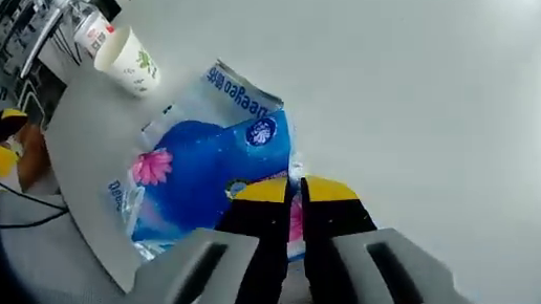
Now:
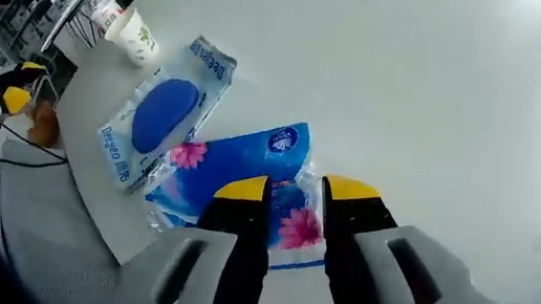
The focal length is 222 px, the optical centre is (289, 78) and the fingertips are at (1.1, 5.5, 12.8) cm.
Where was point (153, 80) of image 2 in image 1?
[164, 120]
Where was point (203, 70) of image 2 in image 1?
[235, 112]
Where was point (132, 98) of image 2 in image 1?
[138, 143]
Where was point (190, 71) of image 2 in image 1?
[213, 110]
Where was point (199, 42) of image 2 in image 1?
[219, 70]
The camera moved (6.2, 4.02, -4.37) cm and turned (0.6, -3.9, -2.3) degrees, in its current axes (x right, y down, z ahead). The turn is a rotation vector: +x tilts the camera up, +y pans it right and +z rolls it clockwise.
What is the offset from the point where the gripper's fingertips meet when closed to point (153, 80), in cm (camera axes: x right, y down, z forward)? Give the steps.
Match in image 1: (164, 120)
Lens distortion: too large to triangulate
Estimated depth ~ 26.2 cm
Right of the camera ~ -18.6 cm
Down from the camera ~ 0.3 cm
Offset = (right, down, depth) - fingertips = (-18.6, 0.3, 26.2) - (1.1, 5.5, 12.8) = (-19.7, -5.2, 13.4) cm
Between the fingers? no
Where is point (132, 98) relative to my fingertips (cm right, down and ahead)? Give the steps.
Match in image 1: (138, 143)
Lens distortion: too large to triangulate
Estimated depth ~ 25.0 cm
Right of the camera ~ -21.8 cm
Down from the camera ~ 2.8 cm
Offset = (right, down, depth) - fingertips = (-21.8, 2.8, 25.0) - (1.1, 5.5, 12.8) = (-22.9, -2.7, 12.2) cm
Between the fingers? no
